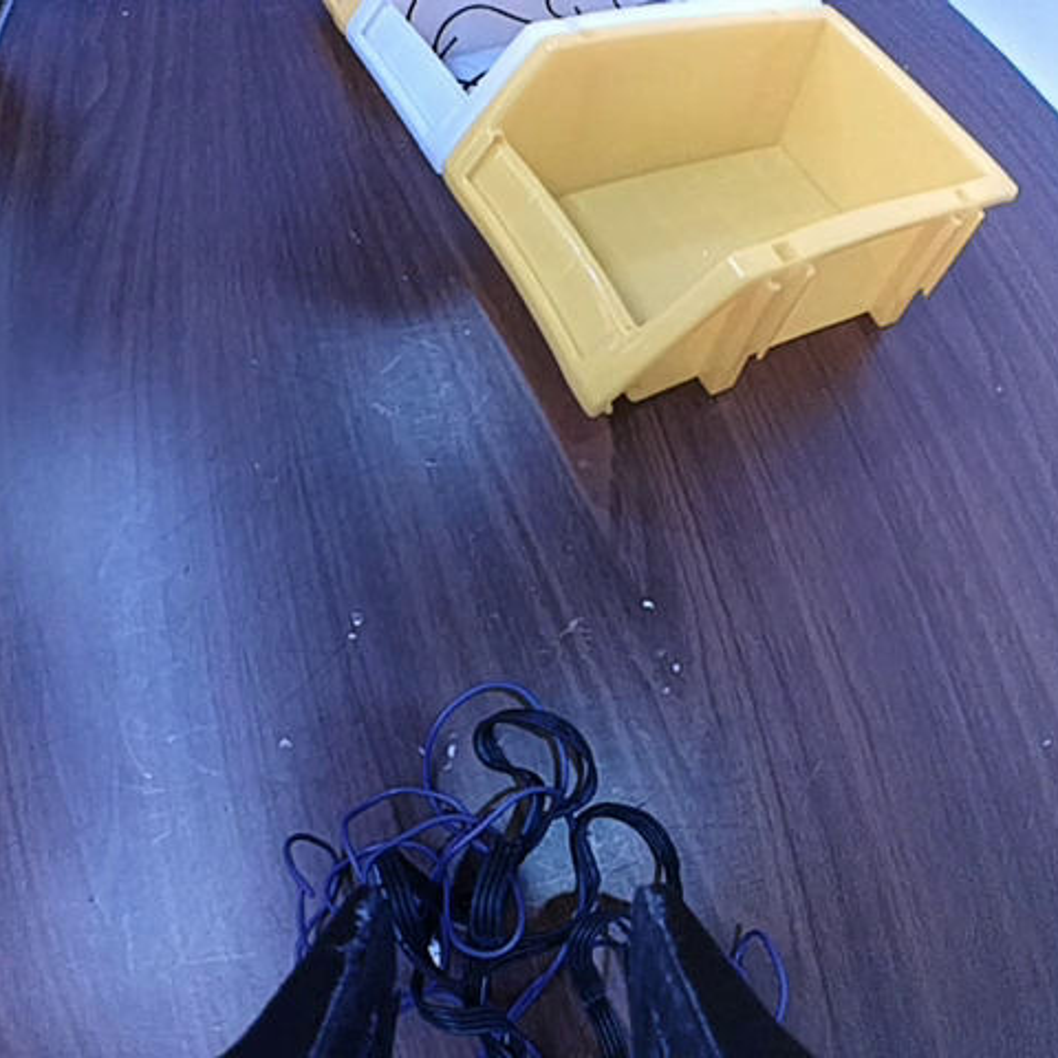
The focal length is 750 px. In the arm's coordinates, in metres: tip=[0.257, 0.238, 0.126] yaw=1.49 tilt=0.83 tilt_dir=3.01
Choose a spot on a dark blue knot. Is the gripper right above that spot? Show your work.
Dark blue knot: at (490, 838)
Going straight down, the gripper lands at: (491, 882)
Offset right in the picture ≈ 0.000 m
Offset up in the picture ≈ 0.013 m
Picture right, in the arm's axes = (cos(yaw), sin(yaw)) = (cos(1.49), sin(1.49)) = (0.081, 0.997)
Picture up, in the arm's axes = (-sin(yaw), cos(yaw)) = (-0.997, 0.081)
Move = offset right * picture right + offset up * picture up = 0.000 * (0.081, 0.997) + 0.013 * (-0.997, 0.081) = (-0.013, 0.001) m
New position = tip + move = (0.257, 0.238) + (-0.013, 0.001) = (0.244, 0.239) m
Length of the move = sqrt((-0.013)^2 + 0.001^2) = 0.013 m
Lined up (within 0.02 m)? 0.013 < 0.02, so yes
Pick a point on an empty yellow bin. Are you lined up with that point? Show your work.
Empty yellow bin: at (710, 221)
Going straight down, the gripper lands at: (491, 882)
Offset right in the picture ≈ 0.095 m
Offset up in the picture ≈ 0.247 m
Picture right, in the arm's axes = (cos(yaw), sin(yaw)) = (cos(1.49), sin(1.49)) = (0.081, 0.997)
Picture up, in the arm's axes = (-sin(yaw), cos(yaw)) = (-0.997, 0.081)
Move = offset right * picture right + offset up * picture up = 0.095 * (0.081, 0.997) + 0.247 * (-0.997, 0.081) = (-0.239, 0.115) m
New position = tip + move = (0.257, 0.238) + (-0.239, 0.115) = (0.018, 0.353) m
Length of the move = sqrt((-0.239)^2 + 0.115^2) = 0.265 m
Lined up (within 0.02 m)? 0.265 >= 0.02, so no
